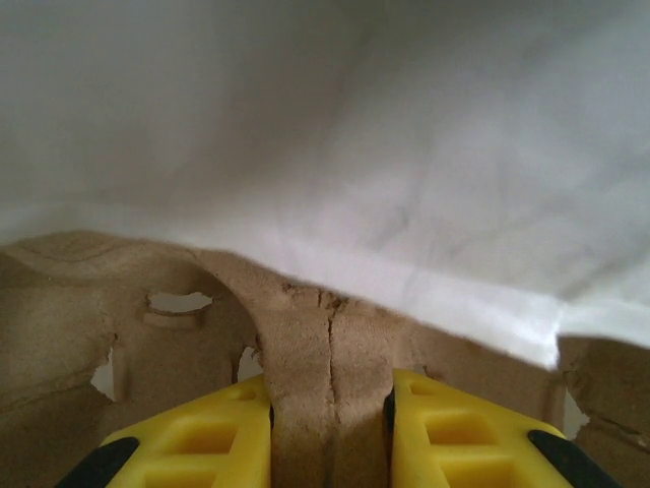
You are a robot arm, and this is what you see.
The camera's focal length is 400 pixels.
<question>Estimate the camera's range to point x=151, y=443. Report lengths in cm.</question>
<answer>Estimated at 6.2 cm.</answer>
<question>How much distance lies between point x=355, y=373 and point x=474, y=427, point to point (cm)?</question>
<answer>Roughly 2.5 cm in a straight line.</answer>
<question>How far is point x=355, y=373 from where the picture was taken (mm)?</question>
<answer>65 mm, roughly.</answer>
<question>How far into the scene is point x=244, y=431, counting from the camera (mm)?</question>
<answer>The depth is 66 mm.</answer>
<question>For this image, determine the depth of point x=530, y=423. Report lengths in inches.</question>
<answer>It's 2.6 in away.</answer>
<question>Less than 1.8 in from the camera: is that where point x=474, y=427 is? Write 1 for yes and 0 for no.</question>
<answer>0</answer>
